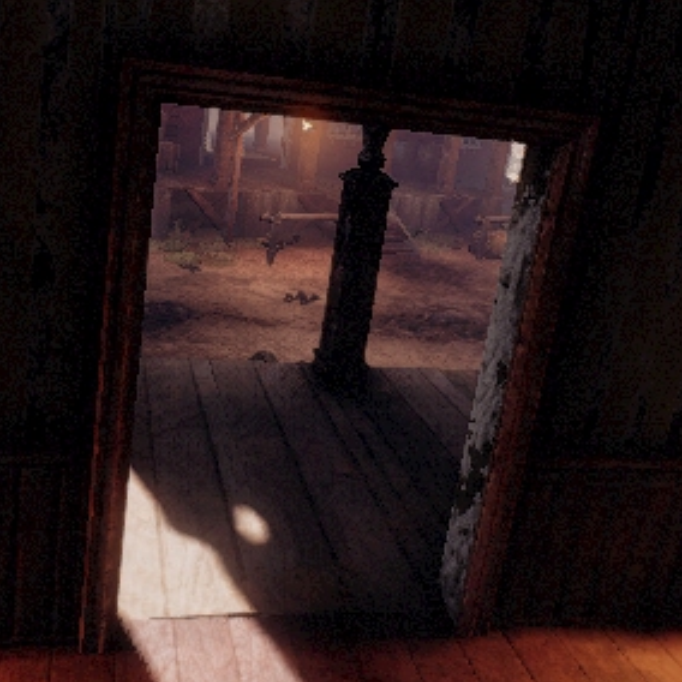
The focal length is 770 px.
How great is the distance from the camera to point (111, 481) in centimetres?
291

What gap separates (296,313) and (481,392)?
7626 mm

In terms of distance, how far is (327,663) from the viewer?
11.0ft

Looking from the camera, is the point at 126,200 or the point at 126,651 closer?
the point at 126,200

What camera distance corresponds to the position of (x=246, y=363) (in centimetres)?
625

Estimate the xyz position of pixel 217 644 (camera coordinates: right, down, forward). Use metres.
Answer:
(-0.54, 1.24, 3.33)

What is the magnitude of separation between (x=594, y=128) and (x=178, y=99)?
1.57 meters

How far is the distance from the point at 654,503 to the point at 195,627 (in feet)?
7.00

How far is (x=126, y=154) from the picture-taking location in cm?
249

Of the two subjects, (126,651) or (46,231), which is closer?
(46,231)

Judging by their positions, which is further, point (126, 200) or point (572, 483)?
point (572, 483)

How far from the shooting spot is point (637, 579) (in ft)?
12.8

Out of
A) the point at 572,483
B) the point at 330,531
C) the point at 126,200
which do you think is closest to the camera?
the point at 126,200

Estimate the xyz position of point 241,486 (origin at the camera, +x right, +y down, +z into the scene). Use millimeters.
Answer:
(-592, 806, 4479)

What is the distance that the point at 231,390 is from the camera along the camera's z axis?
5713mm

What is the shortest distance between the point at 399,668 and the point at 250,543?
963mm

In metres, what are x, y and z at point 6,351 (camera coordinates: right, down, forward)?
(-1.22, 0.03, 2.70)

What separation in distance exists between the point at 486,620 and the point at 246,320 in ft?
23.6

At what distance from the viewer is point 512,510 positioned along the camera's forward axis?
3.49 m

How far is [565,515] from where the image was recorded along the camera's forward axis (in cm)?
364

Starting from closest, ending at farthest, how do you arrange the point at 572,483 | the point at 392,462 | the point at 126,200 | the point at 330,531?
the point at 126,200, the point at 572,483, the point at 330,531, the point at 392,462

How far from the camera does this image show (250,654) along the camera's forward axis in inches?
131

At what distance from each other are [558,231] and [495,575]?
1548 mm
